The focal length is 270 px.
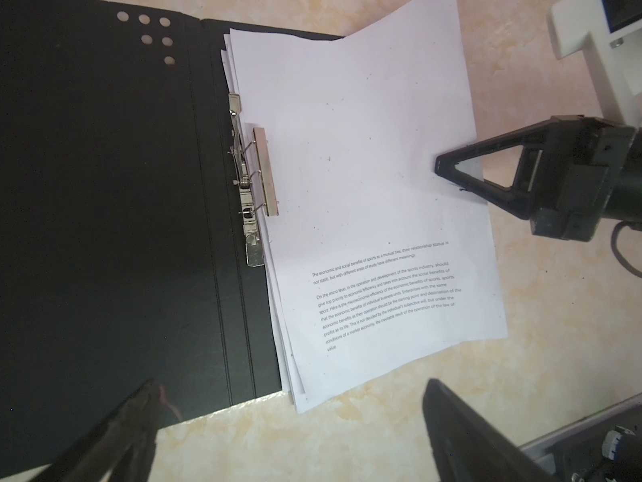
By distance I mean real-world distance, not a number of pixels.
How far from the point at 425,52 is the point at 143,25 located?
288mm

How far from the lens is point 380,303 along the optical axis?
275mm

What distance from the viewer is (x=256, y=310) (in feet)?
0.738

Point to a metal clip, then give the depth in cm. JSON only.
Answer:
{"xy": [265, 170], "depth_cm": 21.8}

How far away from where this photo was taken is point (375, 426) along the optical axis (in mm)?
266

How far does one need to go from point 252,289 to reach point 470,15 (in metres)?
0.414

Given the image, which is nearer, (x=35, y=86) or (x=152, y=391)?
(x=152, y=391)

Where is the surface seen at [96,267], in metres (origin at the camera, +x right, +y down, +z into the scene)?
(-0.162, 0.018, 0.177)

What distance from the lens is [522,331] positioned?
0.355 meters

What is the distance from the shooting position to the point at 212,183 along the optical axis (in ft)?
0.708

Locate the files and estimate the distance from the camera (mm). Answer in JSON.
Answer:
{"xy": [353, 166], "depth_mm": 273}

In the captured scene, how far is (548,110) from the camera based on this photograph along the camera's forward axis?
0.411 metres

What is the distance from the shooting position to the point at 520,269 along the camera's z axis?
362mm

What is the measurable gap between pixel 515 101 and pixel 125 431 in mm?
491

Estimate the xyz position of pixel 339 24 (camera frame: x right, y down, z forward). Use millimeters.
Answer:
(17, -211, 284)

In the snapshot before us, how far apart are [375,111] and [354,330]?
0.209 meters

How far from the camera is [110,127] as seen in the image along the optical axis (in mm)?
186

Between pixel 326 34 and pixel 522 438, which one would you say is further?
pixel 522 438
